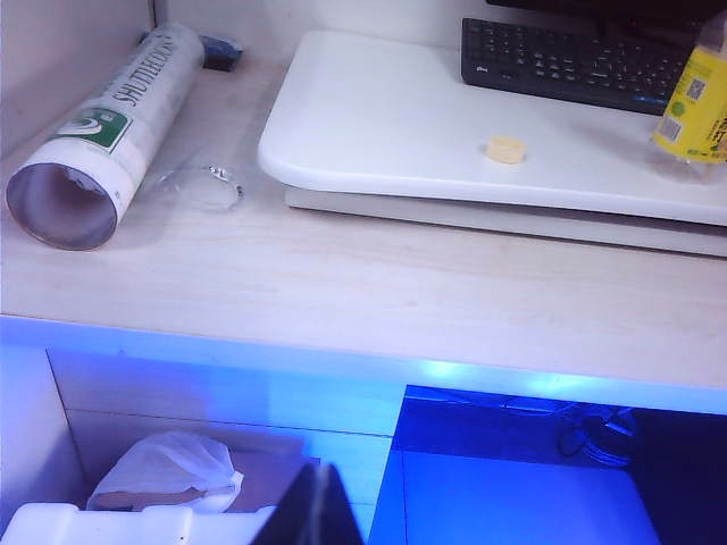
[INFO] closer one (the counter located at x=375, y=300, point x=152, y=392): the counter located at x=375, y=300
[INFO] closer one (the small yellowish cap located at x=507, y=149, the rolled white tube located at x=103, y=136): the rolled white tube
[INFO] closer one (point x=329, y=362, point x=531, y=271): point x=329, y=362
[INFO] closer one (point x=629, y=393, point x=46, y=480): point x=629, y=393
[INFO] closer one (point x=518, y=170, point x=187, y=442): point x=518, y=170
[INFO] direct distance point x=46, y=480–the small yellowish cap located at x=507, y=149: 61.0 centimetres
